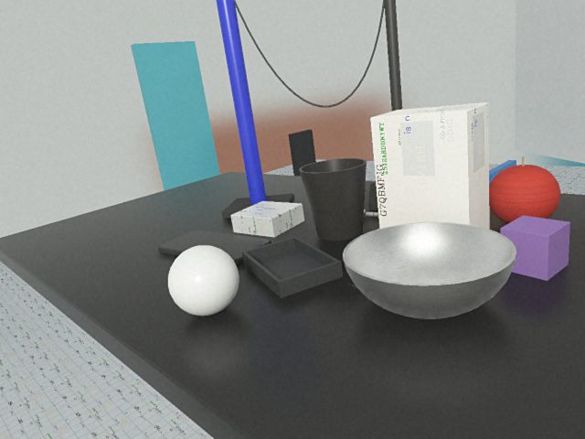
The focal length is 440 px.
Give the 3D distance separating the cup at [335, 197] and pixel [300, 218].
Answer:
128 millimetres
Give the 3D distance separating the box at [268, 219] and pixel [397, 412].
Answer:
374 millimetres
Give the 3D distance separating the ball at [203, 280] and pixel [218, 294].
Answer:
19 millimetres
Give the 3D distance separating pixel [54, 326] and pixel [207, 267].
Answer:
2603 millimetres
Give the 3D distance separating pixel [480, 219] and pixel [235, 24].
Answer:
464 millimetres
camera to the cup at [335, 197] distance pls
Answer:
542 millimetres
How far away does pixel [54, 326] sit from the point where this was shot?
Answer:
2562 millimetres
